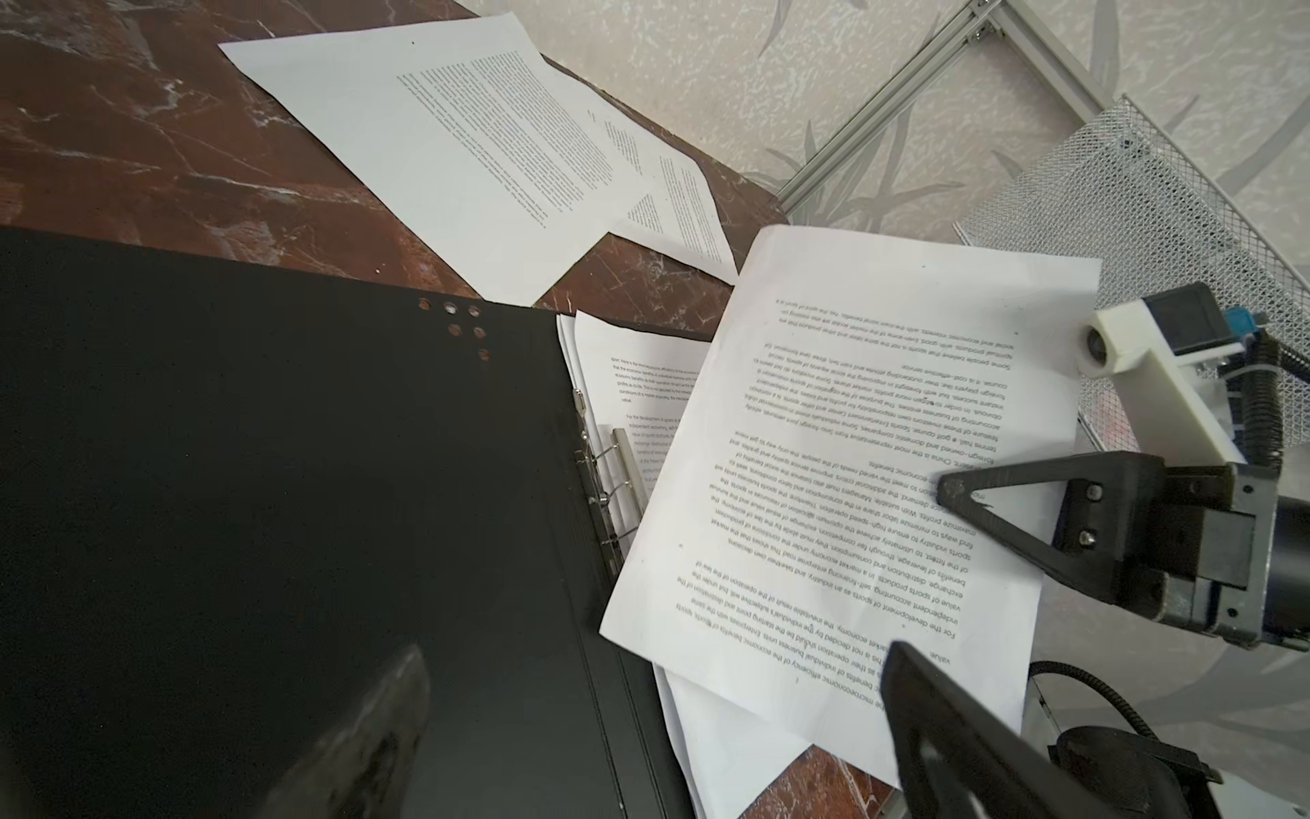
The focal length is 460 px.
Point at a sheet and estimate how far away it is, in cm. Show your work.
Pixel: (889, 362)
Edge pixels: (798, 736), (892, 238)
Size in the image = √((892 - 798)² + (736 - 238)²) = 507 px
Real size ≈ 29.1 cm
Depth = focal length × real size / size in the image = 460 × 29.1 / 507 = 26.4 cm
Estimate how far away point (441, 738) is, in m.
0.185
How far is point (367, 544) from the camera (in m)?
0.198
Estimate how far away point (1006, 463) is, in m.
0.252
